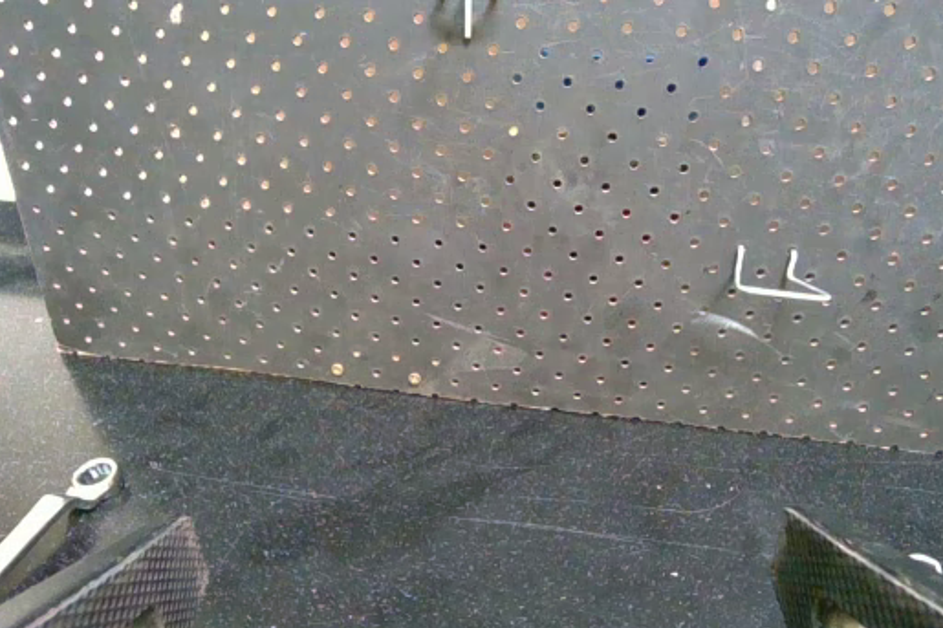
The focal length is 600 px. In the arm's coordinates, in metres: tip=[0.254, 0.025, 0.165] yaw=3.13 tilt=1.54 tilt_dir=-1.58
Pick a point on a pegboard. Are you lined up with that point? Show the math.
Pegboard: at (348, 198)
Spot straight below the gripper: below the image
Offset right in the image ≈ -0.088 m
Offset up in the image ≈ 0.263 m
Image right, in the arm's axes = (cos(yaw), sin(yaw)) = (cos(3.13), sin(3.13)) = (-1.000, 0.012)
Image up, in the arm's axes = (-sin(yaw), cos(yaw)) = (-0.012, -1.000)
Move = offset right × image right + offset up × image up = -0.088 × (-1.000, 0.012) + 0.263 × (-0.012, -1.000) = (0.085, -0.264) m
Target = tip + move = (0.254, 0.025) + (0.085, -0.264) = (0.339, -0.239) m
Length of the move = √(0.085² + (-0.264)²) = 0.277 m
Lined up (within 0.02 m)? 0.277 ≥ 0.02, so no
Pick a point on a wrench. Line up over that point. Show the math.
Wrench: at (96, 476)
Spot straight below the gripper: below the image
Offset right in the image ≈ -0.202 m
Offset up in the image ≈ 0.157 m
Image right, in the arm's axes = (cos(yaw), sin(yaw)) = (cos(3.13), sin(3.13)) = (-1.000, 0.012)
Image up, in the arm's axes = (-sin(yaw), cos(yaw)) = (-0.012, -1.000)
Move = offset right × image right + offset up × image up = -0.202 × (-1.000, 0.012) + 0.157 × (-0.012, -1.000) = (0.200, -0.159) m
Target = tip + move = (0.254, 0.025) + (0.200, -0.159) = (0.454, -0.134) m
Length of the move = √(0.200² + (-0.159)²) = 0.256 m
Lined up before the move (within 0.02 m)? 0.256 ≥ 0.02, so no
